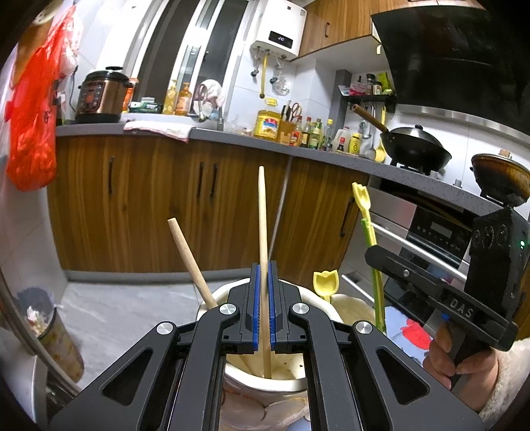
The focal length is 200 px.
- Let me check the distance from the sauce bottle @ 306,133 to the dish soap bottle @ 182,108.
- 859 millimetres
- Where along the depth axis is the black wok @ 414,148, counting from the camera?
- 609 millimetres
